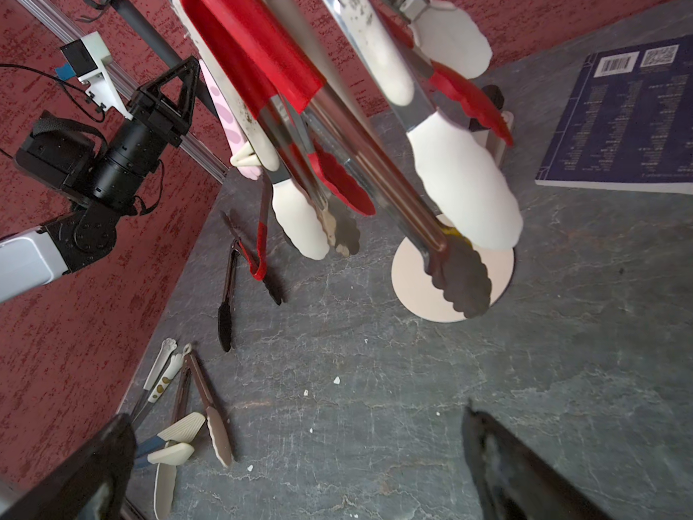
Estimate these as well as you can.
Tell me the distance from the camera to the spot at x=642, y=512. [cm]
around 27.8 centimetres
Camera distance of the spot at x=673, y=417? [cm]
around 29.4 centimetres
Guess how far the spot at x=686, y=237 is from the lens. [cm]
around 34.0 centimetres
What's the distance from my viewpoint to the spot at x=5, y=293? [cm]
around 30.9 centimetres
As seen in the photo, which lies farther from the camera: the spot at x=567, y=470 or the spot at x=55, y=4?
the spot at x=55, y=4
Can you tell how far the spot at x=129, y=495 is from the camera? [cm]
around 53.2 centimetres
